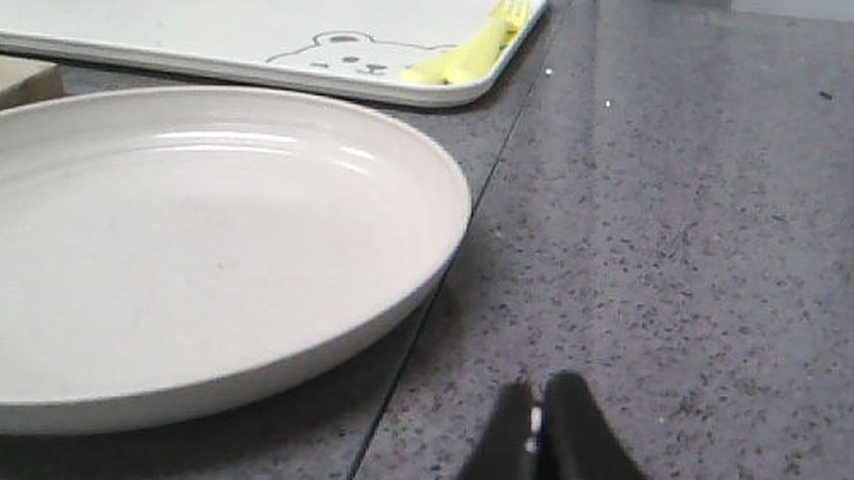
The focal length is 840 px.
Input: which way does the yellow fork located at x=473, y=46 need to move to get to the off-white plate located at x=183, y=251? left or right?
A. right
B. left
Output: B
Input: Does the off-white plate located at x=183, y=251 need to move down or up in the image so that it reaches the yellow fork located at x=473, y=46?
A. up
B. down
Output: A
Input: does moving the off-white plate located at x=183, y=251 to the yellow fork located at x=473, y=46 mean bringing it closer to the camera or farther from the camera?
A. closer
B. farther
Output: B
